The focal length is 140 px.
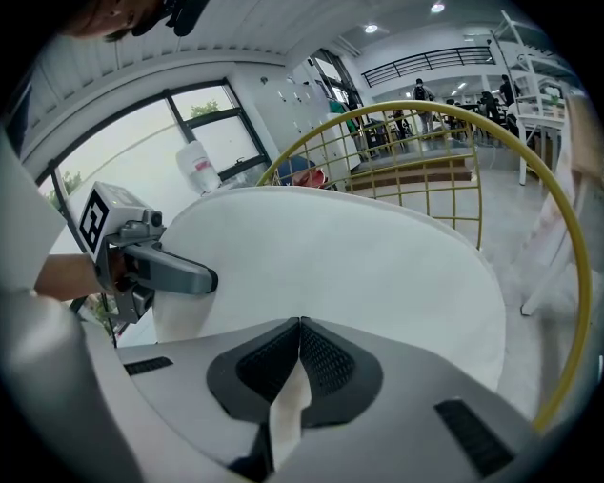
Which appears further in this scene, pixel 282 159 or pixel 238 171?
pixel 238 171

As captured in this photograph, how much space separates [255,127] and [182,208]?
152.0 centimetres

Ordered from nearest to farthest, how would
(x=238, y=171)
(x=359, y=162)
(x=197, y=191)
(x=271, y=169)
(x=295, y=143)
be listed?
(x=295, y=143) < (x=271, y=169) < (x=197, y=191) < (x=238, y=171) < (x=359, y=162)

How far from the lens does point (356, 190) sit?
2153 mm

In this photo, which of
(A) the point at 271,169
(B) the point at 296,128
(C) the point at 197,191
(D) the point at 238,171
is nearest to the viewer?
(A) the point at 271,169

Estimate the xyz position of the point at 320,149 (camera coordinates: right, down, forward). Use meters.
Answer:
(0.254, -1.266, 1.787)

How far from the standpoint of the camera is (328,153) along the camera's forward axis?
1900mm

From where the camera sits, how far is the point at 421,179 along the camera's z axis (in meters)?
1.456

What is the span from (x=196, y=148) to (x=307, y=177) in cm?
105.0

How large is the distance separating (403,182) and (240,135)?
236.2 centimetres

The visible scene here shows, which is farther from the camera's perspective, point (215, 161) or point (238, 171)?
point (238, 171)

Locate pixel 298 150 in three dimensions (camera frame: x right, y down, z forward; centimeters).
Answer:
(-4.0, -115.7, 166.1)

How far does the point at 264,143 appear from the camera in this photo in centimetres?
188.5

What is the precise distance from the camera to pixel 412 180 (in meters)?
1.536

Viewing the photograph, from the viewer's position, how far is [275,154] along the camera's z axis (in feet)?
6.295

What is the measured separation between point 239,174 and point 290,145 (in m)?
0.822

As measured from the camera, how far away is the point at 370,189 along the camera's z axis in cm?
197.1

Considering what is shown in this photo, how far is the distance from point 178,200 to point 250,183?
101.7 cm

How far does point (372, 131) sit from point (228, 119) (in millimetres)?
3266

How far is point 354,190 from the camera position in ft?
7.122

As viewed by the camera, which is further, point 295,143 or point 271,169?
point 271,169

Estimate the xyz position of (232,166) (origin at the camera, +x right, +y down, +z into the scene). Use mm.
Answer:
(-935, -1032, 1739)

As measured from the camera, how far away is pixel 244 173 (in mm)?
1938
